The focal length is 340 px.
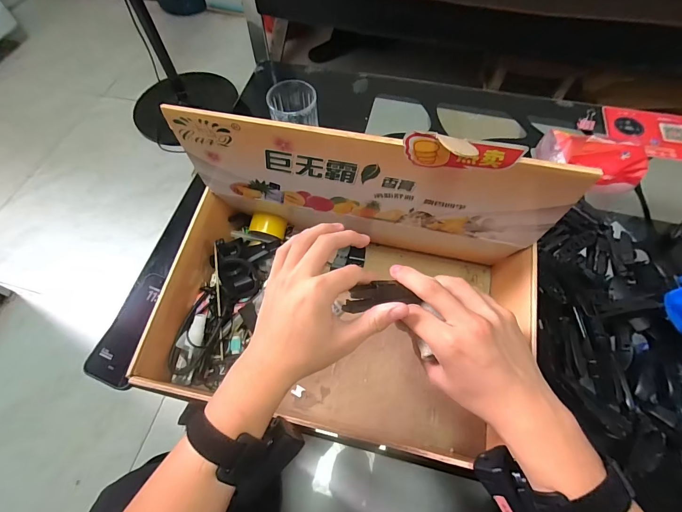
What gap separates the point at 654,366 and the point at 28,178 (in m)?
1.78

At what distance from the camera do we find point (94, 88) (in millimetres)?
1603

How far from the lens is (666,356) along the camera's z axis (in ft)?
1.44

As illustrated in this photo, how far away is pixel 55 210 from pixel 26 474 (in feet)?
2.61

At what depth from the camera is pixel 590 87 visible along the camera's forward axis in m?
1.19

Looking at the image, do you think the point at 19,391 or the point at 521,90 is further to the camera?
the point at 521,90

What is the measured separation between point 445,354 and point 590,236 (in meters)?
0.40

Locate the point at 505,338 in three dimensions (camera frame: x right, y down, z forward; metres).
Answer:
(0.133, 0.067, 0.278)

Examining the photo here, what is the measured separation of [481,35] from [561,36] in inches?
9.77

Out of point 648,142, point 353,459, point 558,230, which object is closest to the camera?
point 558,230

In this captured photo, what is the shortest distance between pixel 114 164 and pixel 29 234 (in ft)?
1.15

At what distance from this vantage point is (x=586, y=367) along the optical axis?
0.41 meters

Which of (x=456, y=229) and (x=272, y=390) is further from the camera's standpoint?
(x=456, y=229)

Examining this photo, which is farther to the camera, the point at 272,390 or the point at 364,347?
the point at 364,347

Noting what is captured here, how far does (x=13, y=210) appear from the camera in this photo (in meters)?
1.19

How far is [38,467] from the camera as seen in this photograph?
0.80m

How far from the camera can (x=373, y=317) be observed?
0.29 metres

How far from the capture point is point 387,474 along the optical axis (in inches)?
29.92

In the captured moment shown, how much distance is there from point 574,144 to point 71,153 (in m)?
1.47

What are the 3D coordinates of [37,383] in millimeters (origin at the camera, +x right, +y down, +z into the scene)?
(-772, 324, 875)

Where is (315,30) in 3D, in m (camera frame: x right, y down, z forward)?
(-0.116, -1.022, 1.561)

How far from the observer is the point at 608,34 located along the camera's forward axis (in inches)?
41.83

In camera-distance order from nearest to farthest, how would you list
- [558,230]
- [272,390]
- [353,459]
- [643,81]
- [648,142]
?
[272,390] < [558,230] < [648,142] < [353,459] < [643,81]
